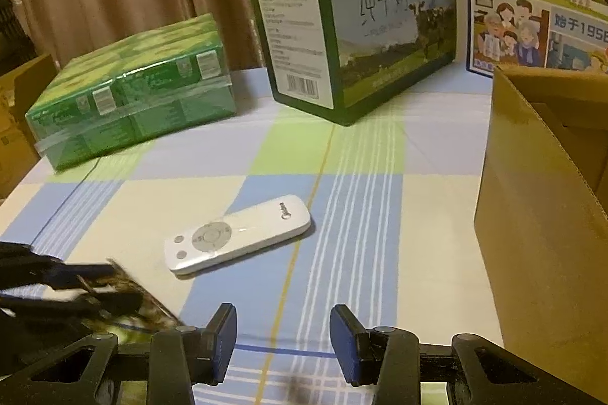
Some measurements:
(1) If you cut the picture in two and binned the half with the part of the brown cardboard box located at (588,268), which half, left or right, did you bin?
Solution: Right
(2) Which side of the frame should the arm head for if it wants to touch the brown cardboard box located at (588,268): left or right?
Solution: Right
